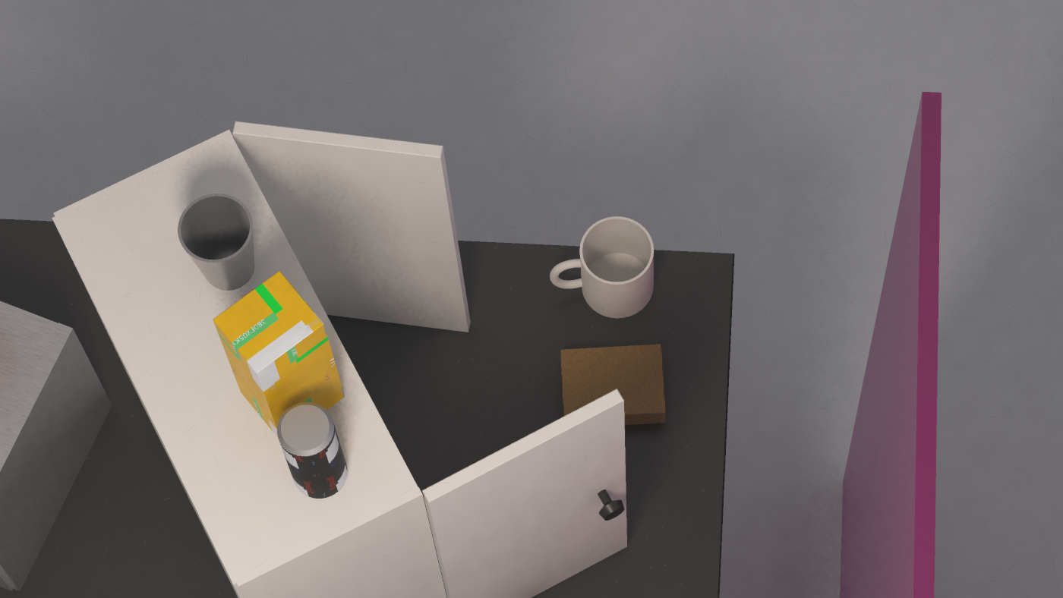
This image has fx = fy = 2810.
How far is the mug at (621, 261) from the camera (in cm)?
332.4
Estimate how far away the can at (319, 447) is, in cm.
255.5
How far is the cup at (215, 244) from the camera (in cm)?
289.9
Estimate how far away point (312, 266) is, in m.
3.17
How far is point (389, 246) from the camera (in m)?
3.08
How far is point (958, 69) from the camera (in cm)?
433.2
